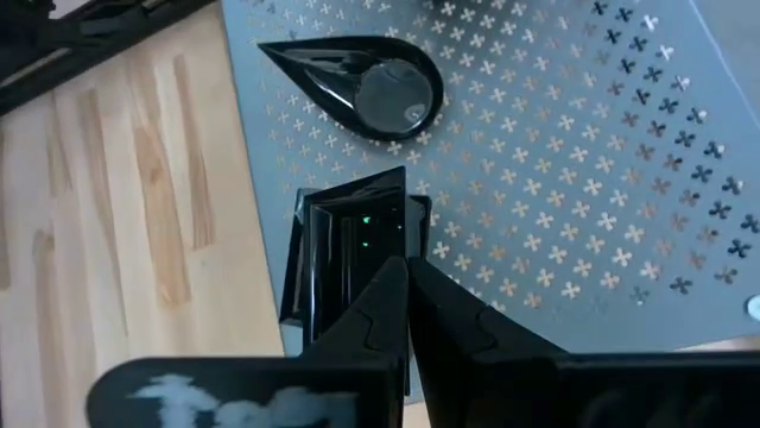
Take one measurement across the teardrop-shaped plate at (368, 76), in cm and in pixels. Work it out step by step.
Real size ≈ 4.6 cm
Edges: (350, 36), (353, 130)
Size in the image = √((353 - 350)² + (130 - 36)²) = 94 px
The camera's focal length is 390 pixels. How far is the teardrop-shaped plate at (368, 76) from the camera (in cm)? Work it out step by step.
Distance = focal length × real size / size in the image = 390 × 4.6 / 94 = 19.1 cm
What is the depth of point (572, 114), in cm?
17.2
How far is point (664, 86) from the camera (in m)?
0.163
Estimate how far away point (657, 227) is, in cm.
15.7
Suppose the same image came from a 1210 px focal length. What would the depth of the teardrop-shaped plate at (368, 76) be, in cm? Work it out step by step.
Distance = focal length × real size / size in the image = 1210 × 4.6 / 94 = 59.2 cm
